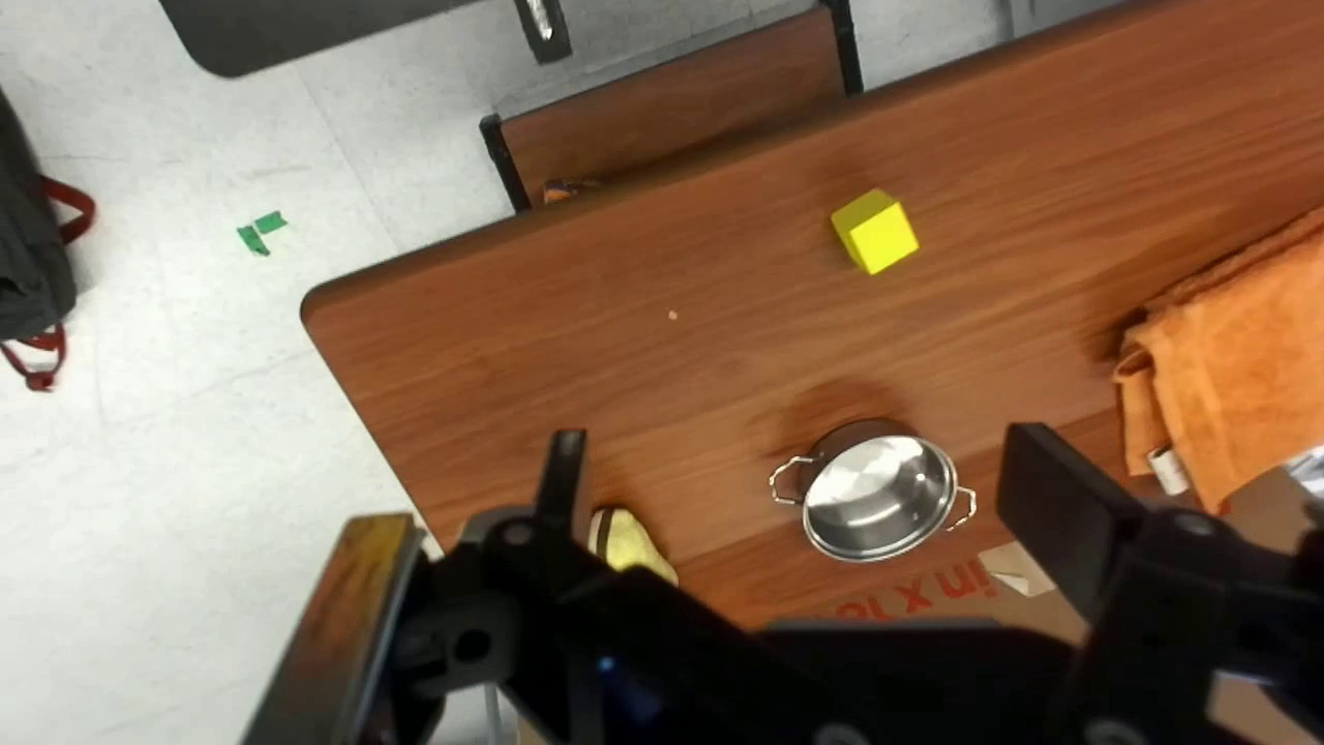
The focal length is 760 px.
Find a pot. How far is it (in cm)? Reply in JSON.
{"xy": [875, 479], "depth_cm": 50.2}
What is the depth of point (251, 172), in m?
1.07
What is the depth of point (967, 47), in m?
1.13
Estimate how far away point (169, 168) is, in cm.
105.4
